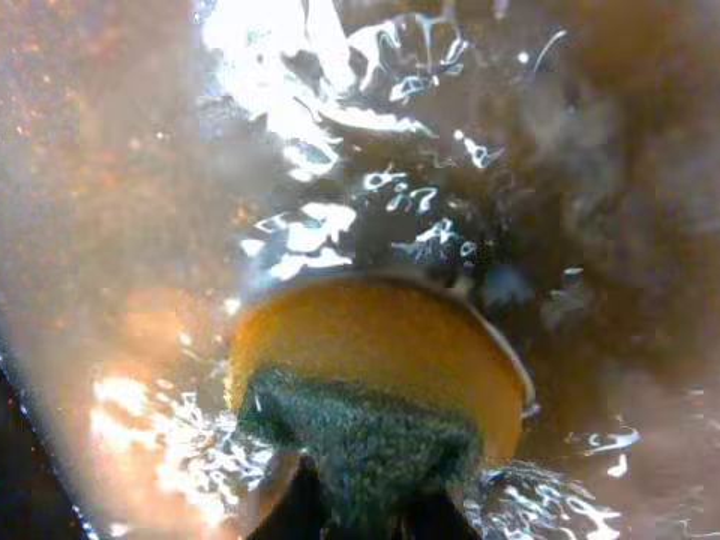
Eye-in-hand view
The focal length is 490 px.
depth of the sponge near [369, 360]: 7.6 cm.
